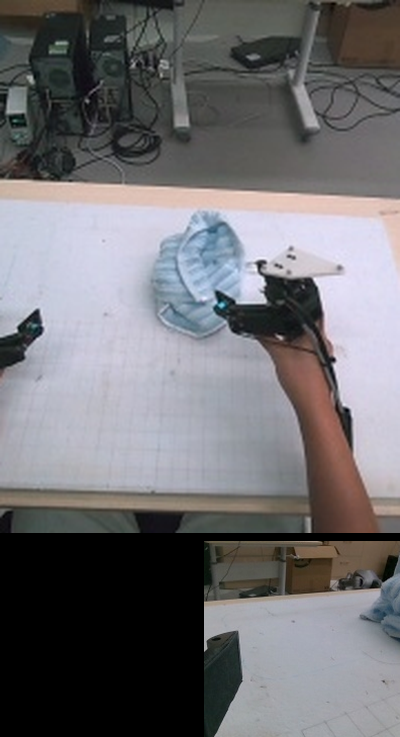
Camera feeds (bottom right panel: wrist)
pixel (216, 572) camera depth:
1.648 metres
pixel (352, 637)–pixel (371, 736) distance:
0.149 metres
pixel (335, 660) or pixel (394, 593) farther away:
pixel (394, 593)
pixel (352, 637) or pixel (371, 736) in front:
pixel (371, 736)
nearer to lens (pixel (371, 643) / pixel (352, 601)):
pixel (371, 643)
